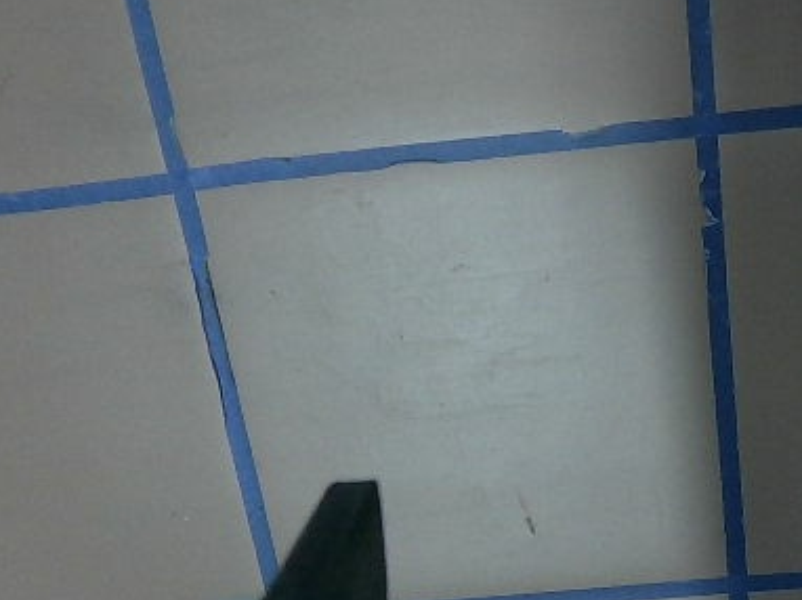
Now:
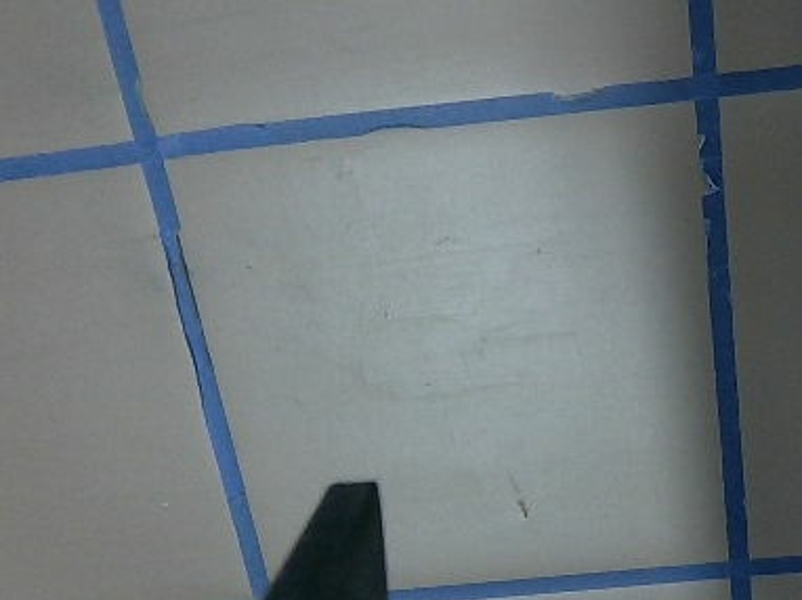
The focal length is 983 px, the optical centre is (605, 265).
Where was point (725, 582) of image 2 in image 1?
[724, 597]
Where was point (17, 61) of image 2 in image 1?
[60, 98]
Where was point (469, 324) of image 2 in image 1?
[480, 347]
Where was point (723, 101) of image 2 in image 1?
[722, 139]
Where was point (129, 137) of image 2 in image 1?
[162, 169]
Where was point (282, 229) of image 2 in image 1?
[305, 257]
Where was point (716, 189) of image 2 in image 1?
[716, 221]
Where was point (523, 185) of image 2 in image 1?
[533, 216]
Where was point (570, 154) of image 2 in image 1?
[577, 187]
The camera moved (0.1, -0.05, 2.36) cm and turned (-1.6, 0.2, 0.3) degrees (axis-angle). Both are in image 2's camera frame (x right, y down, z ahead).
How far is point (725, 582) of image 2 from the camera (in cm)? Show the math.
Same point in image 1: (724, 597)
Lens distortion: small
Corrected for the turn = (724, 597) rotated by (1.6, -0.2, -0.3) degrees = (721, 566)
Shift in y = 566 - 582 = -16 px
Pixels from centre = 566 - 265 = 301 px
Depth = (focal length * move down - pixels from centre * move ahead) / shift = (983 * (-0.05) - 301 * 2.36) / (-16) = (-49.15 - 710.36) / (-16) = -759.51 / (-16) = 47.5 cm
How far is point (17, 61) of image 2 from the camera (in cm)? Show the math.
Same point in image 1: (60, 98)
Lens distortion: small
Corrected for the turn = (60, 98) rotated by (1.6, -0.2, -0.3) degrees = (52, 72)
Shift in x = 52 - 17 = 35 px
Pixels from centre = 52 - 605 = -553 px
Depth = (focal length * move right - pixels from centre * move ahead) / shift = (983 * 0.1 - (-553) * 2.36) / 35 = (98.3 - (-1305.08)) / 35 = 1403.38 / 35 = 40.1 cm
